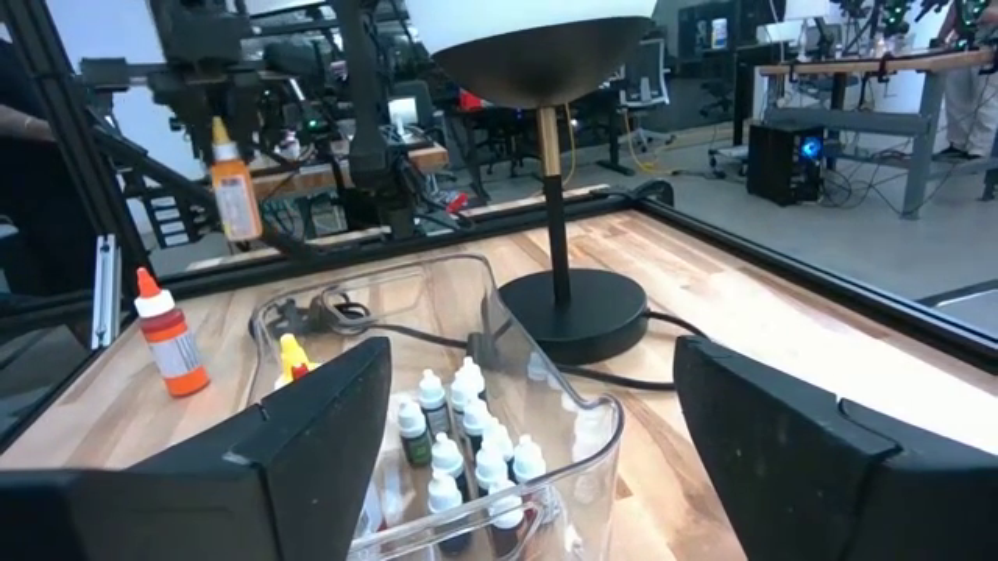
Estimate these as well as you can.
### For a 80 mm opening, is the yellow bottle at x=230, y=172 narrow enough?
yes

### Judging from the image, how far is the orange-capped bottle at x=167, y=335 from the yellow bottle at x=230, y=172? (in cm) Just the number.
15.6

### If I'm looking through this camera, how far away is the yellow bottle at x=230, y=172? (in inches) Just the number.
18.2

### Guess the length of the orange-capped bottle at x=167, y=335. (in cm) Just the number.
11.9

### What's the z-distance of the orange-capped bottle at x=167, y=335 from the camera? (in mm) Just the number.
439

